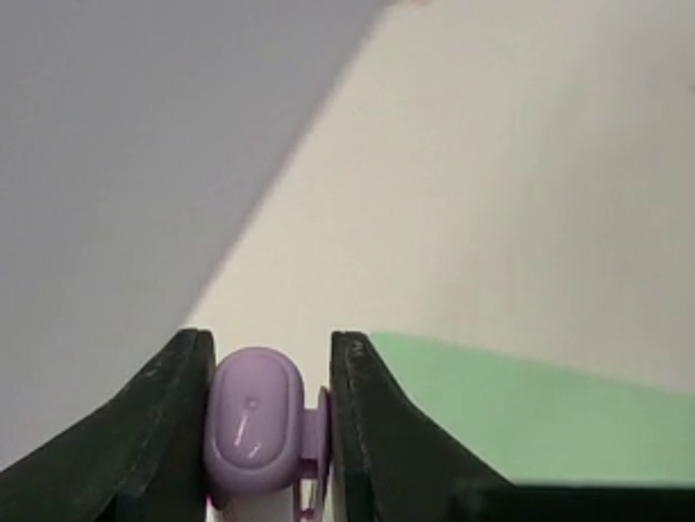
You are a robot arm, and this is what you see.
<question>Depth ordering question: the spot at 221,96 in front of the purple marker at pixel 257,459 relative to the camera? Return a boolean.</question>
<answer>false</answer>
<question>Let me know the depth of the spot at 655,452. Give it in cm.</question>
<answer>43.9</answer>
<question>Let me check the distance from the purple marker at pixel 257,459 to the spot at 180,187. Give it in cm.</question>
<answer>45.2</answer>
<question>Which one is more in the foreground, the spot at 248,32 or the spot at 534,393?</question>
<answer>spot at 534,393</answer>
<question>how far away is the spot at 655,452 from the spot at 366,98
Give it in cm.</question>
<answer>32.5</answer>
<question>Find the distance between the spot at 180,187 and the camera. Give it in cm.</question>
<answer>55.6</answer>
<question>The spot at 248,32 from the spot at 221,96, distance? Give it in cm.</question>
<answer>4.7</answer>
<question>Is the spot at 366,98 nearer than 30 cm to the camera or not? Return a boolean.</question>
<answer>false</answer>
